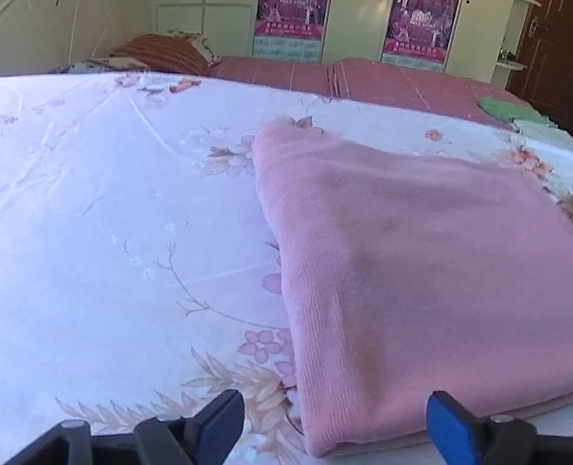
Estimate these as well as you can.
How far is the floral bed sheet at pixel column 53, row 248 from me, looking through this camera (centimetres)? 28.0 centimetres
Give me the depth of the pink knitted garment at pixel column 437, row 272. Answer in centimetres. 24.9 centimetres
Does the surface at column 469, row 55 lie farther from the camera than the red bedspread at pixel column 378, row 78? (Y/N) Y
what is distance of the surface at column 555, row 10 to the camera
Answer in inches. 98.4 inches
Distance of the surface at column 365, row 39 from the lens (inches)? 92.6 inches
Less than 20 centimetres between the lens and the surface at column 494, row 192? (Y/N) N
